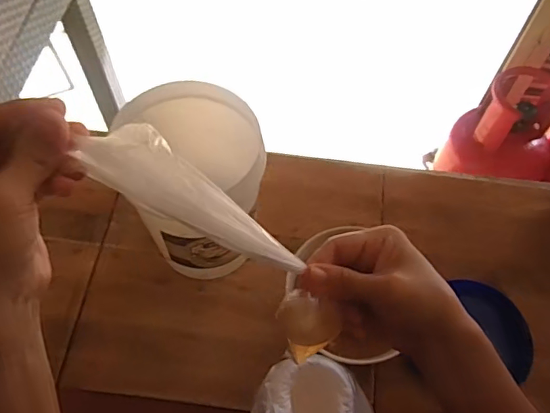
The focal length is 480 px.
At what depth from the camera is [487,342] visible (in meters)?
0.321

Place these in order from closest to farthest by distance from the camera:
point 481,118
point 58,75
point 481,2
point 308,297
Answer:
point 308,297, point 481,118, point 58,75, point 481,2

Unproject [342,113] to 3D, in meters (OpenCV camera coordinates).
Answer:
(0.297, -0.401, 2.163)

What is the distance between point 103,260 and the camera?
67.9cm

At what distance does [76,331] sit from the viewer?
62.2 centimetres

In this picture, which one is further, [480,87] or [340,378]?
[480,87]

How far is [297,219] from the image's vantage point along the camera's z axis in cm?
73.1

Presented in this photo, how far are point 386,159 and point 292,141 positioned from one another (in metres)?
0.420

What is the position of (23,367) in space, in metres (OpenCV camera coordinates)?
(-0.139, 0.090, 0.265)

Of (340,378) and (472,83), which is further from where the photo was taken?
(472,83)

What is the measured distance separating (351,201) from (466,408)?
0.437 m

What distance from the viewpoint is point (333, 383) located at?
50.6 centimetres

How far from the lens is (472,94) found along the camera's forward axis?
1931 millimetres

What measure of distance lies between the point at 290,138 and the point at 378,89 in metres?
0.432

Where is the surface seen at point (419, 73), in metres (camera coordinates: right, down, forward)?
(0.615, -0.556, 2.095)

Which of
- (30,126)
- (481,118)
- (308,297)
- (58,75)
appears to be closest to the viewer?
(30,126)

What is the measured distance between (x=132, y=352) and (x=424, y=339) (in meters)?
0.423

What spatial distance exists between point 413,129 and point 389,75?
0.275m

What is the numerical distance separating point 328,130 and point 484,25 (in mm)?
819

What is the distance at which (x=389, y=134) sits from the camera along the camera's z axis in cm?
207.8

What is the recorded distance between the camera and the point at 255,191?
22.18 inches

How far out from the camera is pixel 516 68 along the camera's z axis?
134.8 centimetres

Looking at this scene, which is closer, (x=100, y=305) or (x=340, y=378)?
(x=340, y=378)
